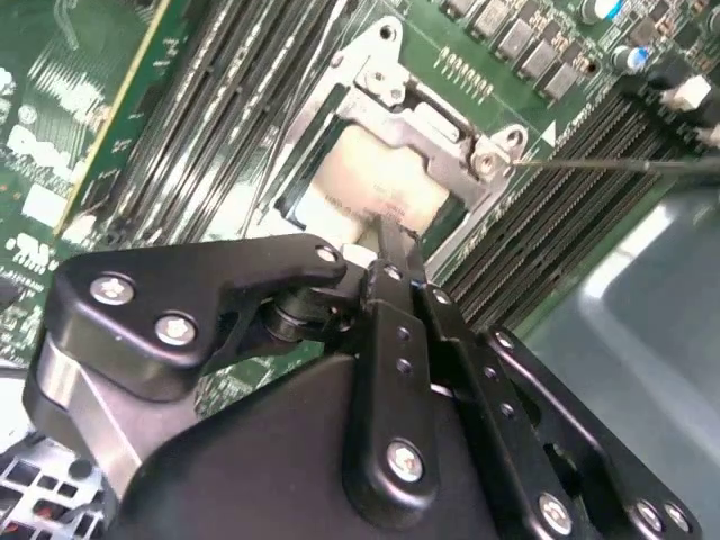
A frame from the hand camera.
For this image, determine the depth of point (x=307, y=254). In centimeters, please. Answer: around 10.8cm
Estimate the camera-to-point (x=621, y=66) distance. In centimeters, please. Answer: around 14.6cm
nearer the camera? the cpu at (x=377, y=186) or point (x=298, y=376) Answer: point (x=298, y=376)
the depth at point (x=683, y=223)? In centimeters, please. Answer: around 16.4cm
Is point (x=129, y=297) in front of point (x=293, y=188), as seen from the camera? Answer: yes
